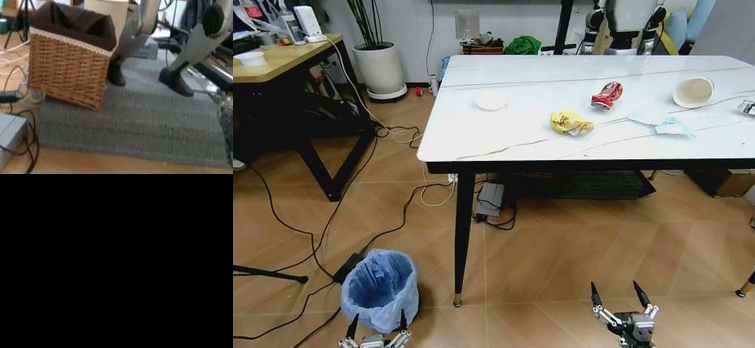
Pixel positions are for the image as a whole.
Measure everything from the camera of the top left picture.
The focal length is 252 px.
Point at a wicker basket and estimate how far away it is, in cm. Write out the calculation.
Location: (71, 54)
Edges: (30, 44), (107, 64)
Size in the image = √((107 − 30)² + (64 − 44)²) = 80 px
Actual size ≈ 28.6 cm
Distance from the camera = focal length × actual size / size in the image = 252 × 28.6 / 80 = 90.1 cm
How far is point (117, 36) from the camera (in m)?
1.300
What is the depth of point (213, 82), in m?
1.378
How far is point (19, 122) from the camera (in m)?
0.971
